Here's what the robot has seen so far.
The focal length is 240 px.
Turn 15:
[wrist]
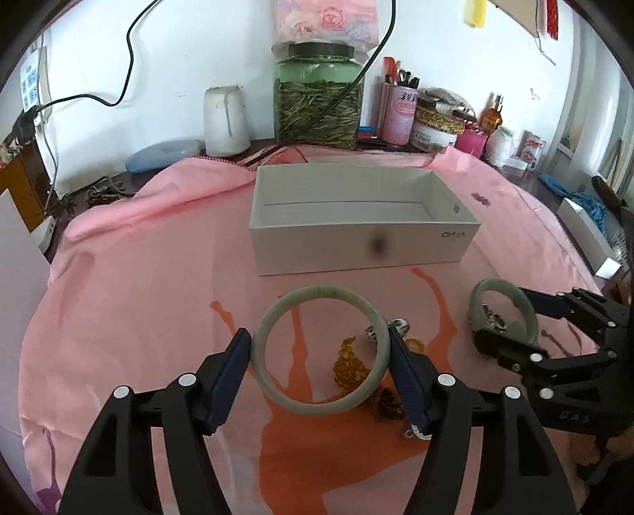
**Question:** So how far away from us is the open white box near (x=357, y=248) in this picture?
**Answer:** 173 mm

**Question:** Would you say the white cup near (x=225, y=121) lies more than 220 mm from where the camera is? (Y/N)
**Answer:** Y

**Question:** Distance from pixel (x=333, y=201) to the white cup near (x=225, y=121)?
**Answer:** 221 mm

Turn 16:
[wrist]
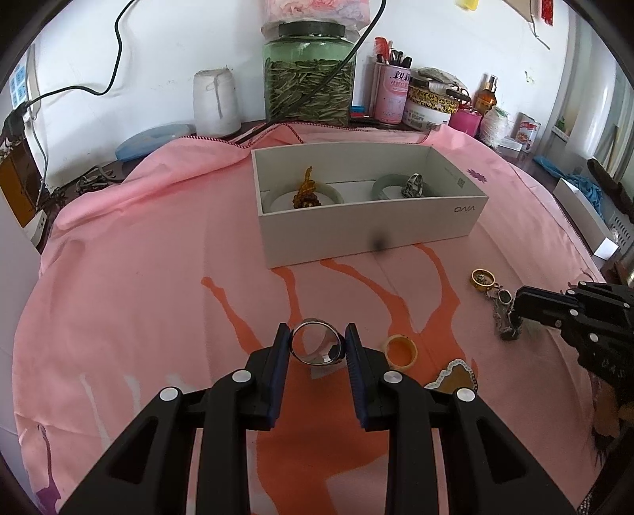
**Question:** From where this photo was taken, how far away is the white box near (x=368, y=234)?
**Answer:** 162 mm

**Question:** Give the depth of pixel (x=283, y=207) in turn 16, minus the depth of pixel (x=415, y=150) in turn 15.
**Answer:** -197 mm

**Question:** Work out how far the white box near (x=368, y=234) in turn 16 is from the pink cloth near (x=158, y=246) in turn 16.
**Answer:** 169 mm

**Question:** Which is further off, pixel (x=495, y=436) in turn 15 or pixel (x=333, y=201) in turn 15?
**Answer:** Pixel (x=333, y=201) in turn 15

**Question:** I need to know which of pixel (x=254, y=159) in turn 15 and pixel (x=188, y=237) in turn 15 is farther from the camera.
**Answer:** Pixel (x=254, y=159) in turn 15

